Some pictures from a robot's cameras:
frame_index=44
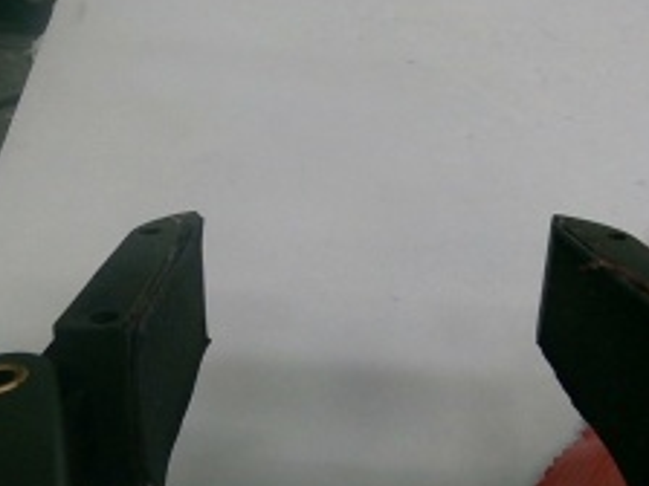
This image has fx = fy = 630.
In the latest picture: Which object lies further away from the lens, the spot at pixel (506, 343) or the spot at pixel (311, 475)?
spot at pixel (506, 343)
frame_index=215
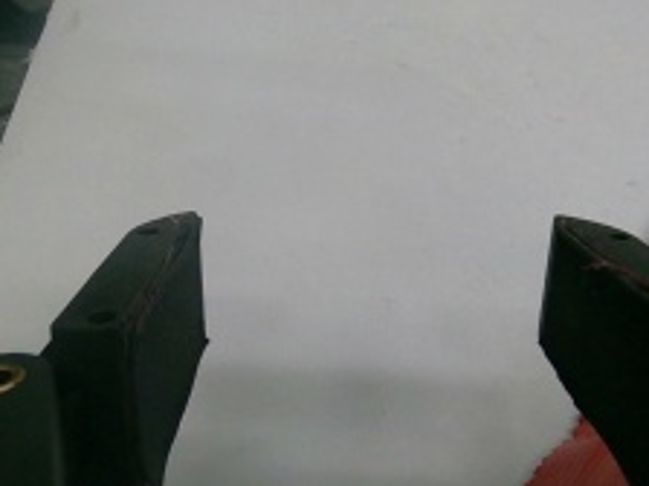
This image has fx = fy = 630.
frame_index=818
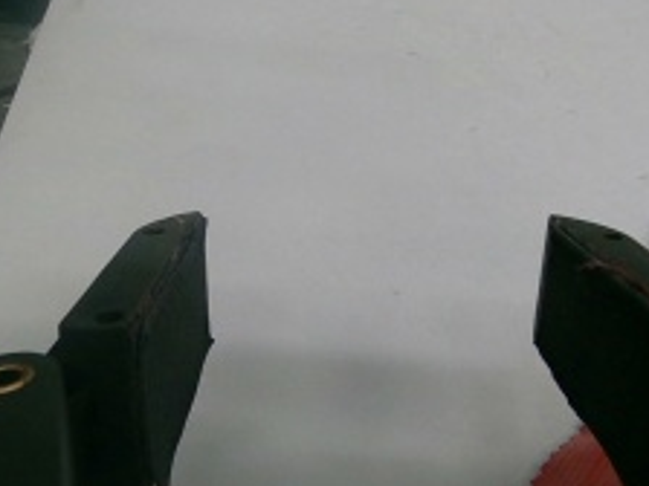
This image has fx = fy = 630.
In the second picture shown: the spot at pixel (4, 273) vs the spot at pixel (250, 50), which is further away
spot at pixel (250, 50)
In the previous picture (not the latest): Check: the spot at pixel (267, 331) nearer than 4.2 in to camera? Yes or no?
no
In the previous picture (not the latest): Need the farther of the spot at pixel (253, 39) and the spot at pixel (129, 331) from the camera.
spot at pixel (253, 39)
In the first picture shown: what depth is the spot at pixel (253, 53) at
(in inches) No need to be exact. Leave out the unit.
8
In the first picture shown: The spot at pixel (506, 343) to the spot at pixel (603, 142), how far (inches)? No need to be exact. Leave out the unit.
4
